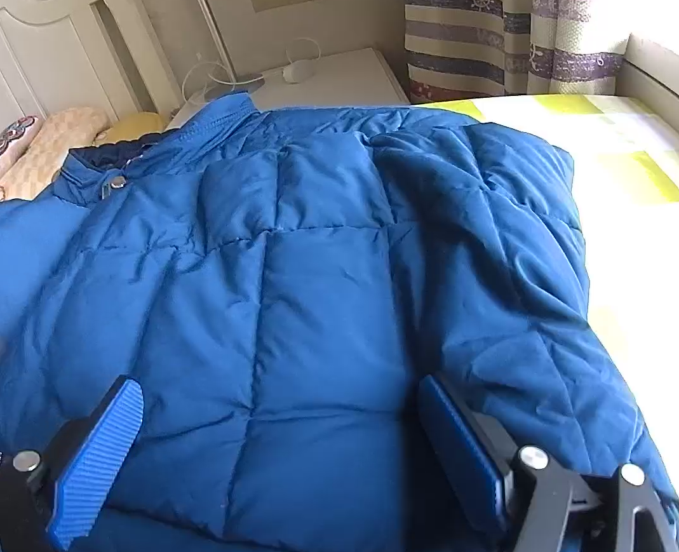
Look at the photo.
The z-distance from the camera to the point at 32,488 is 5.1 cm.
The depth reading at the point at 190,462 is 10.8 cm.
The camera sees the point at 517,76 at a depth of 44.7 cm.
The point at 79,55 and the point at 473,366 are 113.3 cm apart.
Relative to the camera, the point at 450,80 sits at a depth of 61.1 cm.
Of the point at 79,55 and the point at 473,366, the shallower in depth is the point at 473,366.
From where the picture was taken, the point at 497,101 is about 27.6 cm away.
